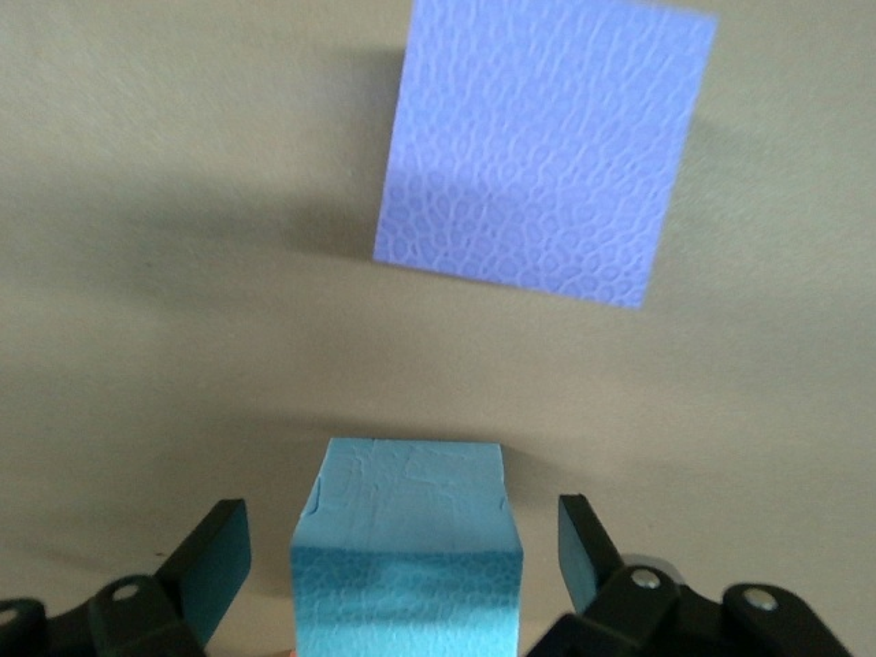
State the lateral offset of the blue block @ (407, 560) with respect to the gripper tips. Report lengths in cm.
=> Right by 0.2 centimetres.
